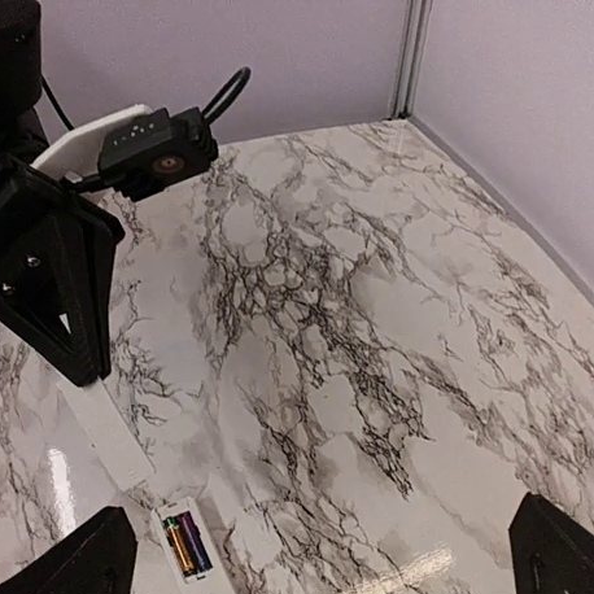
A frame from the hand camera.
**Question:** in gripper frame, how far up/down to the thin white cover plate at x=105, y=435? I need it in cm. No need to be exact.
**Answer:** 4 centimeters down

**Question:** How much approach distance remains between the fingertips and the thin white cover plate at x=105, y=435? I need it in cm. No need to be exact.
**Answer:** Approx. 7 centimeters

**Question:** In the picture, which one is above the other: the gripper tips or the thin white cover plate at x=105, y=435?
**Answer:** The thin white cover plate at x=105, y=435

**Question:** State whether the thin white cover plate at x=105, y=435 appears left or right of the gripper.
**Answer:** Left

